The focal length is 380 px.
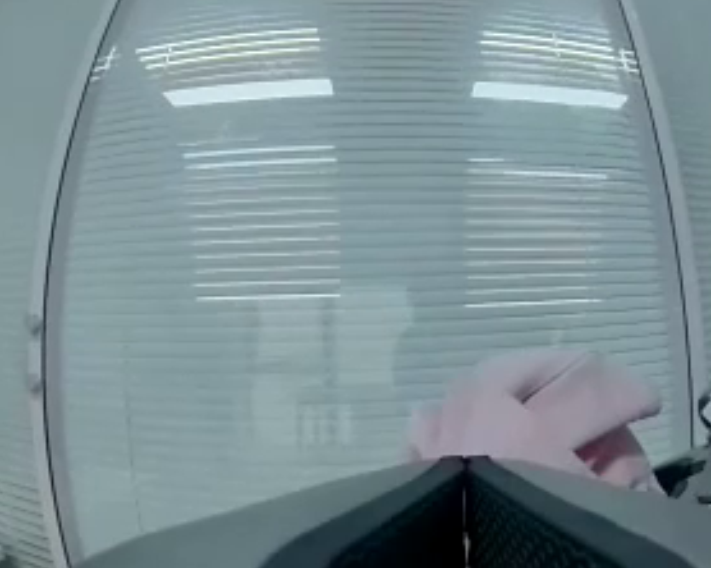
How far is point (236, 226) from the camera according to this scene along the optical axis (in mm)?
611

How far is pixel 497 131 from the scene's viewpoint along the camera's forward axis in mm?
580

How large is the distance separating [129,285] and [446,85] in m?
0.617

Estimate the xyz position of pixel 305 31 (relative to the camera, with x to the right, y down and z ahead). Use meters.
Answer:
(-0.111, -0.456, 0.648)

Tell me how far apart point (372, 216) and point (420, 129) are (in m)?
0.168

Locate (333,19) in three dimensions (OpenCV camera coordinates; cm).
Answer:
(-6.2, -48.7, 64.6)

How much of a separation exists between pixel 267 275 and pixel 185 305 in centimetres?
13.9

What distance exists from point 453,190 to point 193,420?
20.94 inches

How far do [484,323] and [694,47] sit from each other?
2.619 ft

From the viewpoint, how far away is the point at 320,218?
596 mm

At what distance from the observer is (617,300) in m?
0.520

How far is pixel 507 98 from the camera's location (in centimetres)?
58.6

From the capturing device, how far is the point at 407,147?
0.594 m

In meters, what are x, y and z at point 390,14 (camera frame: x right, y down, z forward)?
(0.041, -0.503, 0.635)

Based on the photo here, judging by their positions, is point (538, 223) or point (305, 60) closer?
point (538, 223)

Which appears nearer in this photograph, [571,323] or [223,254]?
[571,323]

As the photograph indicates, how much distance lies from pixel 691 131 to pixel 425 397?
2.331 ft

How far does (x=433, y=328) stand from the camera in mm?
554

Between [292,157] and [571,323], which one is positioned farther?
[292,157]

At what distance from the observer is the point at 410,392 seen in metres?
0.547

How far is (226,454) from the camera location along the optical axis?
22.45 inches
